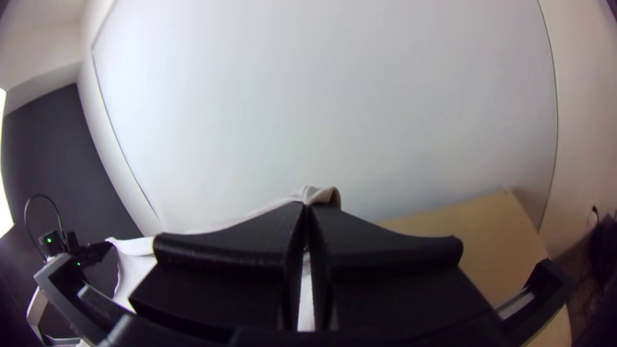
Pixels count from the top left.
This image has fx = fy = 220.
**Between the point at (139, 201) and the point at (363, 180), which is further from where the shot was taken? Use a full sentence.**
Between the point at (363, 180) and the point at (139, 201), the more distant from the lens is the point at (139, 201).

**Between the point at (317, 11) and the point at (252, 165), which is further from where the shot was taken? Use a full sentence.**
Between the point at (252, 165) and the point at (317, 11), the more distant from the lens is the point at (252, 165).

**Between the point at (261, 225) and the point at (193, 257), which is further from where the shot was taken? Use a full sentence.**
Between the point at (193, 257) and the point at (261, 225), the more distant from the lens is the point at (261, 225).

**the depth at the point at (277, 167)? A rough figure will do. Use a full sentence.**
The point at (277, 167) is at a depth of 63 cm.

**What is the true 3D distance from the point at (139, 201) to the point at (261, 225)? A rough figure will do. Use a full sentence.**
The vector from the point at (139, 201) to the point at (261, 225) has a length of 145 cm.

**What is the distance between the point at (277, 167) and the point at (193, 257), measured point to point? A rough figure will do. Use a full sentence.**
Going straight from the point at (277, 167) to the point at (193, 257) covers 60 cm.

